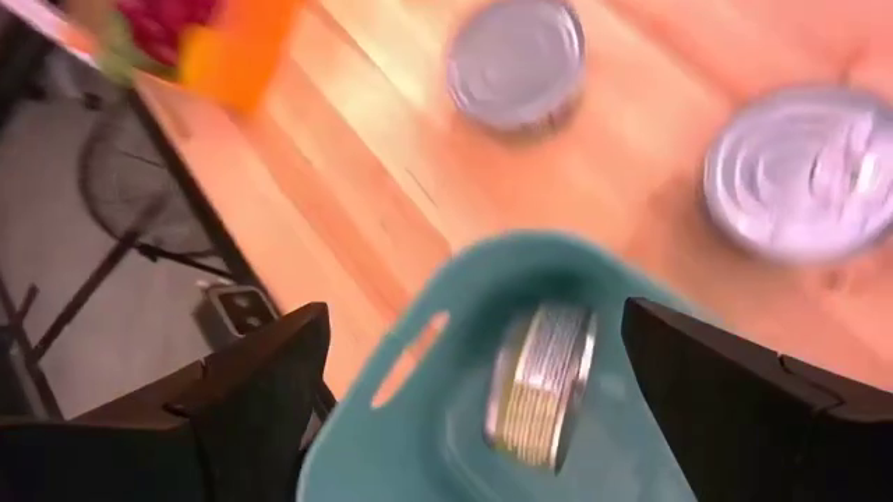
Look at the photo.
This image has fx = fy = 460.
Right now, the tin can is 11 cm from the gripper tips.
